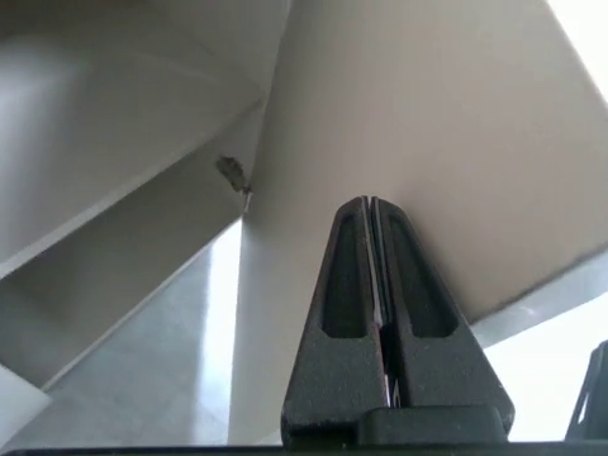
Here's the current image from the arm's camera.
1. Camera-to-point at (193, 275) range?
A: 167.2 cm B: 80.3 cm
B
2. Can you tell how far the point at (127, 151) is from the camera?
A: 103.3 cm B: 27.6 cm C: 42.9 cm D: 66.6 cm
C
3. How far back from the lens is the point at (150, 109)?
A: 46.1 cm B: 174.2 cm C: 89.6 cm D: 338.8 cm
A
4. Which has the lower depth value, the point at (137, 267) or the point at (250, 86)?
A: the point at (137, 267) B: the point at (250, 86)
B
5. Could you work out the distance between the point at (193, 275) and the point at (103, 24)?
A: 44.8 cm B: 21.4 cm C: 196.0 cm D: 93.7 cm
A
6. Quick one: depth of the point at (103, 24)?
A: 80.5 cm B: 49.0 cm C: 18.2 cm D: 29.8 cm
B
7. Could you estimate how far the point at (172, 39) is from the camera?
A: 216.4 cm B: 442.9 cm C: 51.7 cm D: 105.7 cm
C
